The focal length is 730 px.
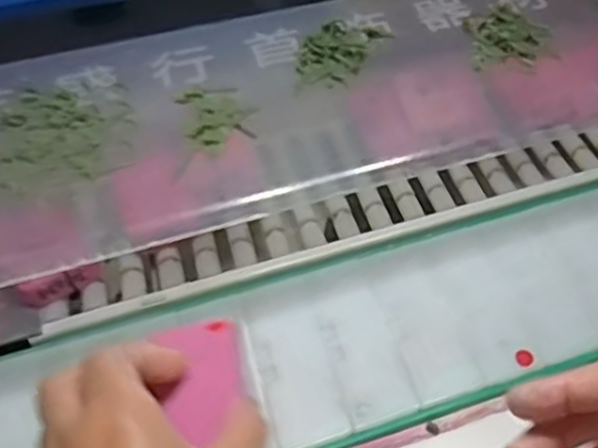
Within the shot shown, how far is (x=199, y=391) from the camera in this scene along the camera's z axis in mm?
368

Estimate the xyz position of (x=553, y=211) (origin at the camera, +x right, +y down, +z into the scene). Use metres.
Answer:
(0.169, -0.008, 0.468)

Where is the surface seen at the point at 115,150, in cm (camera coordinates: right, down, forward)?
(-9.8, -4.1, 42.2)

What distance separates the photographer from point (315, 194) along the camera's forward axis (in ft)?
1.247

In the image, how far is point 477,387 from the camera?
15.59 inches

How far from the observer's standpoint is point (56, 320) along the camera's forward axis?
18.89 inches

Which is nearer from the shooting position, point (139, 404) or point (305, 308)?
point (139, 404)

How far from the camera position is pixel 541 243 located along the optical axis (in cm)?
44.4

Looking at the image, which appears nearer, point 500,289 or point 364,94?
point 500,289

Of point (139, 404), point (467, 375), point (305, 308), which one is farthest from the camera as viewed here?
point (305, 308)

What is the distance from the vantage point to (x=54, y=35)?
0.700 metres

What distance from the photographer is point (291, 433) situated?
1.294ft

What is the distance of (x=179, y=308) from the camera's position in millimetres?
463

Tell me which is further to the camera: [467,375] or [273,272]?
[273,272]

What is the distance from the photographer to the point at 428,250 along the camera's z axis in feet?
1.493

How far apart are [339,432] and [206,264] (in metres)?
0.159

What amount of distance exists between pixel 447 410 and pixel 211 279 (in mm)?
174

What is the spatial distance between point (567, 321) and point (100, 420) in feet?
0.830

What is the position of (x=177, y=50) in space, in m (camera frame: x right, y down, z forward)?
(-0.075, -0.111, 0.481)

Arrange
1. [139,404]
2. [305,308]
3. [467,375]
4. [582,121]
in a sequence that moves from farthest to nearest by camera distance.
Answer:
[582,121] > [305,308] > [467,375] > [139,404]

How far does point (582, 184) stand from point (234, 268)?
24.5 cm

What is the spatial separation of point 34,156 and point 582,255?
1.052 ft

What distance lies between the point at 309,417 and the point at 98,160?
17.8 centimetres
